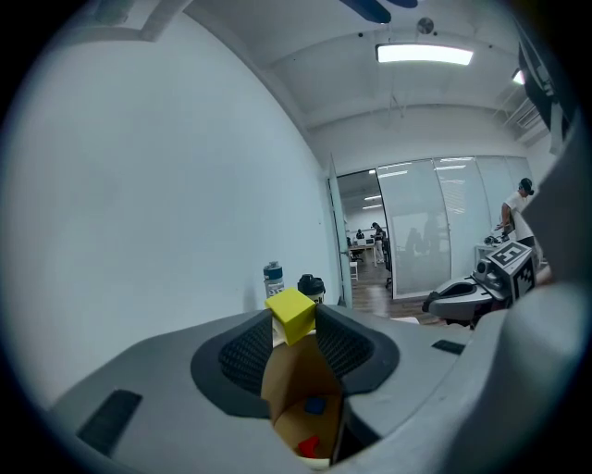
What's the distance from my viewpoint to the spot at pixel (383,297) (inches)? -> 88.2 inches
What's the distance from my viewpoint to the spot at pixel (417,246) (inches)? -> 75.5 inches
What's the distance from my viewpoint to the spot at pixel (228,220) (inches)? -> 18.8 inches
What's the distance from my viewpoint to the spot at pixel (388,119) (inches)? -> 75.6 inches
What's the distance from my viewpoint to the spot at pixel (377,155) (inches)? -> 83.4 inches
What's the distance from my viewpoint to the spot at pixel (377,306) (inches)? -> 76.9 inches
